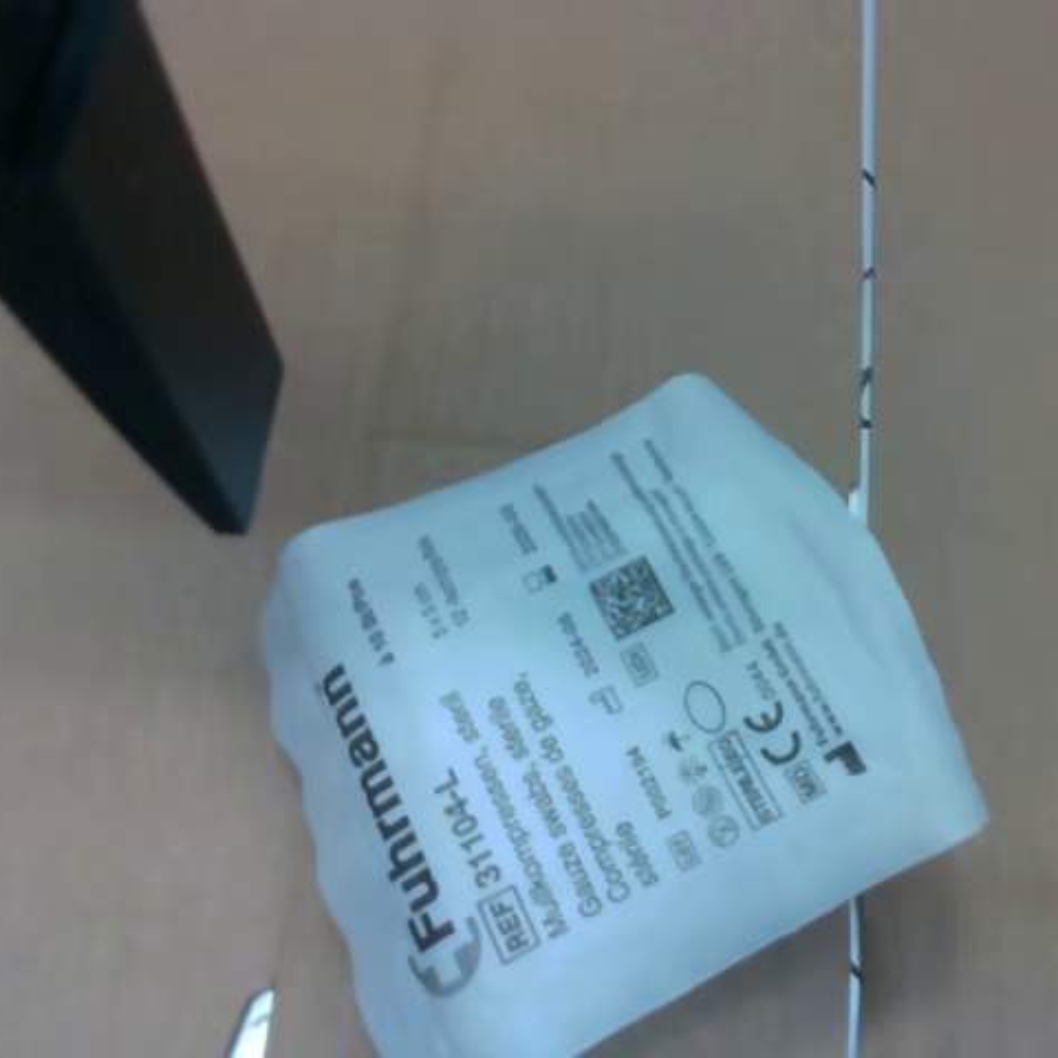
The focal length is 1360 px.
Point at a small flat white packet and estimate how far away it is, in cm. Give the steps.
Location: (613, 752)
Opposite edges: (315, 844), (906, 601)
Size in pixels = sqrt((906 - 315)^2 + (844 - 601)^2) = 639 px
Actual size ≈ 8.1 cm
Distance = focal length * actual size / size in pixels = 1360 * 8.1 / 639 = 17.2 cm
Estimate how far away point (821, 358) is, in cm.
22.2
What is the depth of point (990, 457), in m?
0.22
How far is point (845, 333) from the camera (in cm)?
22.5
